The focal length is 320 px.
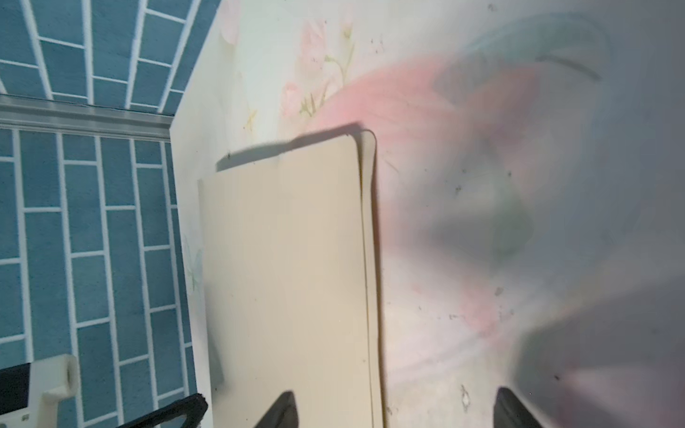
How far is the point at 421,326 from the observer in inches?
4.87

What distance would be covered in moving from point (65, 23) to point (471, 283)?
0.470 metres

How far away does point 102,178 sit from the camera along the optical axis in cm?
55.0

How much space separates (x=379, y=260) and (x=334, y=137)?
6.8 centimetres

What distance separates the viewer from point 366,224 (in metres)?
0.148

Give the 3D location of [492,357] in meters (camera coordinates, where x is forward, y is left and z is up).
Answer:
(0.098, -0.050, -0.045)

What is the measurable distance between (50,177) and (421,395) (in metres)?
0.600

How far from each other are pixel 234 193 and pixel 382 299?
17.1 cm

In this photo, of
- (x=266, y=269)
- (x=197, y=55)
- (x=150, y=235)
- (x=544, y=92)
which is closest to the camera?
(x=544, y=92)

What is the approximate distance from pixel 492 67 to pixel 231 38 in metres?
0.263

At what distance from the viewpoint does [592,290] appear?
0.243 ft

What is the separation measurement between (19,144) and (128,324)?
0.273 m

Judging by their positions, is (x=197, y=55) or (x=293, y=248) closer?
(x=293, y=248)

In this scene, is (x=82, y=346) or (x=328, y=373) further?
(x=82, y=346)

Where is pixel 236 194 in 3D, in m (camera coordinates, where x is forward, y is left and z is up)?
(0.266, 0.080, 0.013)

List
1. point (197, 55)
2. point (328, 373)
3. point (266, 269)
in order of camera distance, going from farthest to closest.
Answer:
point (197, 55), point (266, 269), point (328, 373)

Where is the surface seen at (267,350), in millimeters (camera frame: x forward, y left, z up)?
(238, 51, -93)

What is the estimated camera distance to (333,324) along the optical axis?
17.0cm

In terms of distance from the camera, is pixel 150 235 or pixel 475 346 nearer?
pixel 475 346

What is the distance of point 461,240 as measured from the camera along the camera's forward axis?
4.23 inches

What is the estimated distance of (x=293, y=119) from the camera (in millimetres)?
212

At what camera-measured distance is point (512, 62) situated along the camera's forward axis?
0.301 feet

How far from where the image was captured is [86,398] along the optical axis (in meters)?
0.493
